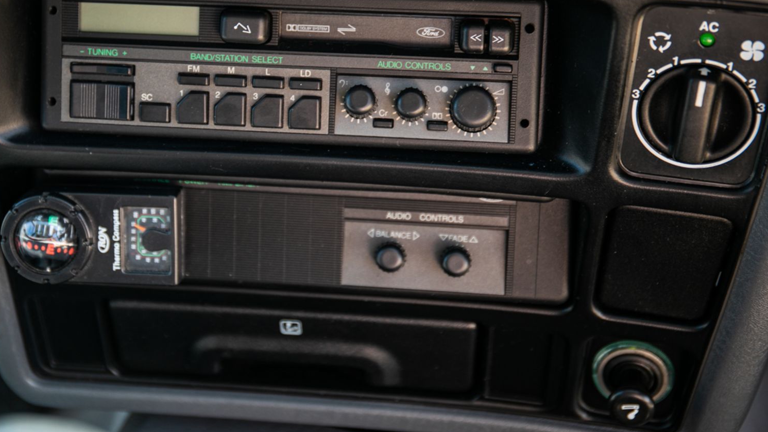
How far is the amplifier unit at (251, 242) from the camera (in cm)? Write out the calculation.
Opposite edges: (0, 228), (569, 249)
True size ≈ 21.5 cm
Apparent size = √((569 - 0)² + (249 - 228)²) = 569 px
Focal length ≈ 1540 px
Distance = focal length · true size / apparent size = 1540 · 21.5 / 569 = 58.2 cm
